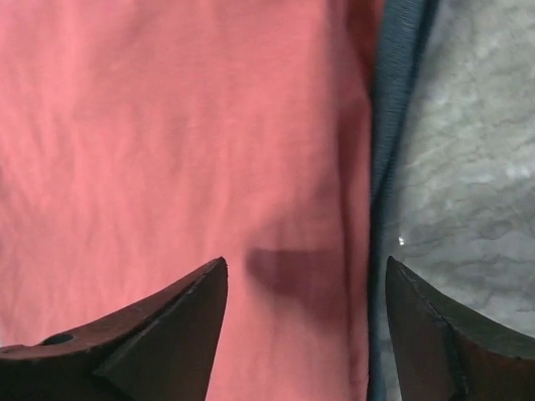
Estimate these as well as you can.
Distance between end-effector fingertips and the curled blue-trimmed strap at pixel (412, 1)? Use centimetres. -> 9.5
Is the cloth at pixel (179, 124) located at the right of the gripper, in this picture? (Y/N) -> N.
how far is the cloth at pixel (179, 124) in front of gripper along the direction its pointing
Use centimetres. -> 4.3
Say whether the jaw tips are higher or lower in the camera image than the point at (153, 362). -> Higher.
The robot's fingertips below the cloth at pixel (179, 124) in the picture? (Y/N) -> Y.
